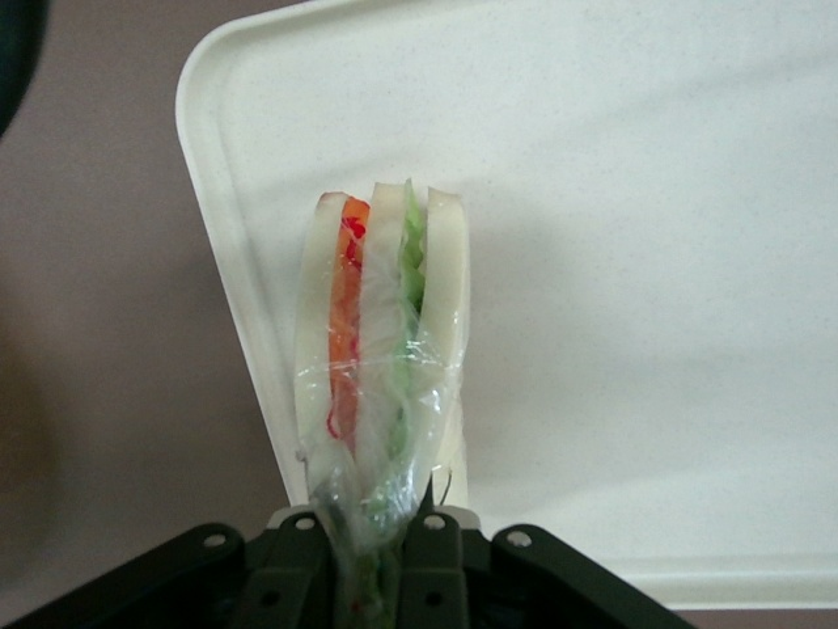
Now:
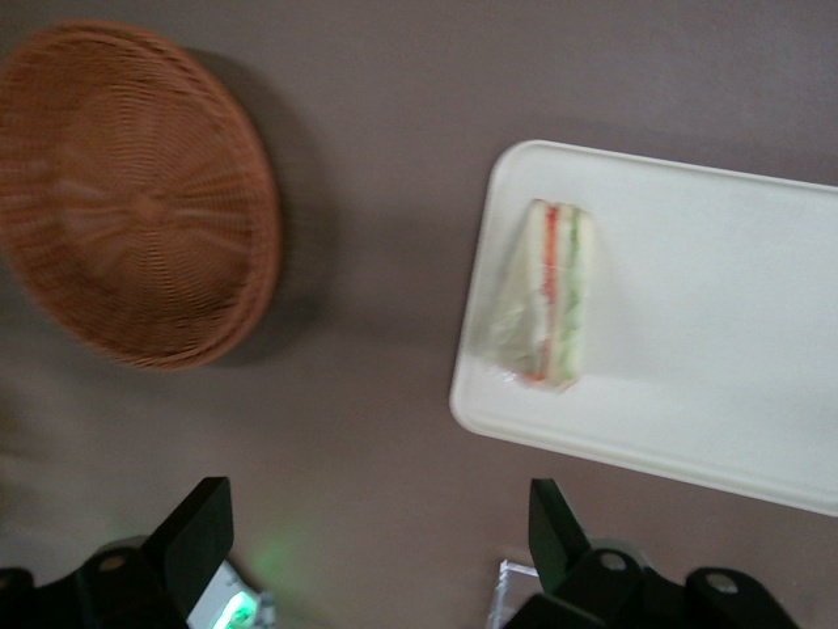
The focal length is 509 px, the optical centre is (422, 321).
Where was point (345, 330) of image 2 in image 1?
[112, 494]
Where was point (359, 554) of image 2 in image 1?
out of view
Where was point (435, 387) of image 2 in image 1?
hidden
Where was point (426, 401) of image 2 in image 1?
hidden
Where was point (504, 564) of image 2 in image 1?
out of view
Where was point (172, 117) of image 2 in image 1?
out of view
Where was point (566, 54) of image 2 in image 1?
out of view
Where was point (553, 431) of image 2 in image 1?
hidden
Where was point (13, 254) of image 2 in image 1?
out of view
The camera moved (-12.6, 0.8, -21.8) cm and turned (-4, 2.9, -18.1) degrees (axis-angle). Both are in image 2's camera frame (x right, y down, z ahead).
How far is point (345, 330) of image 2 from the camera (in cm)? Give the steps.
Same point in image 1: (112, 494)
Lens distortion: small
Without the rotation = (112, 494) rotated by (4, -2.9, 18.1) degrees = (46, 351)
Disparity in x = 46 - 345 = -299 px
Pixels from centre = 46 - 422 = -376 px
Depth = (focal length * move right - pixels from centre * move ahead) / disparity = (509 * (-12.6) - (-376) * (-21.8)) / (-299) = (-6413.4 - 8196.8) / (-299) = -14610.2 / (-299) = 48.9 cm
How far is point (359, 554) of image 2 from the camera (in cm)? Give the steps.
Same point in image 1: out of view, so can't triangulate
Depth by eye ~ 58.4 cm
